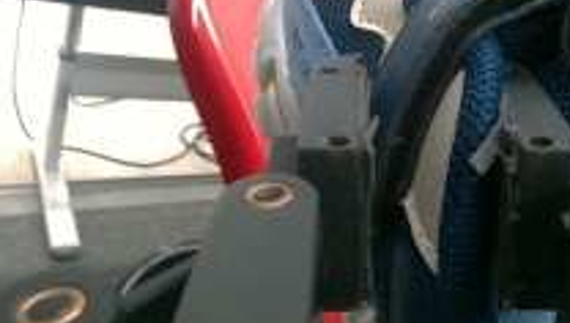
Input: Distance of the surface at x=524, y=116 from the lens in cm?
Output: 8.4
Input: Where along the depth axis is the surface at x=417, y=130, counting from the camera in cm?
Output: 9.2
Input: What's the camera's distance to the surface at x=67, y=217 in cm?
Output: 168.6
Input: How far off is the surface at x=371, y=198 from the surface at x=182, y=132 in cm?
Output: 220.4
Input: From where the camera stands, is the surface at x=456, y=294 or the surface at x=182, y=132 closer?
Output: surface at x=456, y=294
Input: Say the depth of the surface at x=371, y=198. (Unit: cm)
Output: 9.4
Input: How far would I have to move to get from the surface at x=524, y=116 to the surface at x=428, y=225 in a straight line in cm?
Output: 2.2
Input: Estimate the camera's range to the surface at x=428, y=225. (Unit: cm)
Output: 9.1
